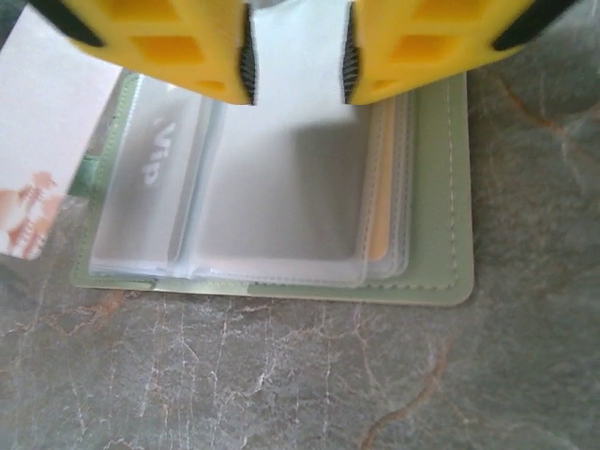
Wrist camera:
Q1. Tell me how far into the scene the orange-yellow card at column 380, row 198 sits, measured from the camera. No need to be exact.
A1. Roughly 92mm.

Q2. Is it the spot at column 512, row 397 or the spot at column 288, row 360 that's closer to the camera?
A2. The spot at column 512, row 397.

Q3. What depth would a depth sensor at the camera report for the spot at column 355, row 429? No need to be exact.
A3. Roughly 80mm.

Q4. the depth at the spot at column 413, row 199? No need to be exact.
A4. Roughly 89mm.

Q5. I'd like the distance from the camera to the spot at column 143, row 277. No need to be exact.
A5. Roughly 138mm.

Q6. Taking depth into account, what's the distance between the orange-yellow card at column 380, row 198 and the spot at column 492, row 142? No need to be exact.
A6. Roughly 28mm.

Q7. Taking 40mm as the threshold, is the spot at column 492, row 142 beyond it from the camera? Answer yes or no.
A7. Yes.

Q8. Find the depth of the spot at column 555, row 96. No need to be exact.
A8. Roughly 78mm.

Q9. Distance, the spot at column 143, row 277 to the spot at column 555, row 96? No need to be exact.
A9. Roughly 137mm.

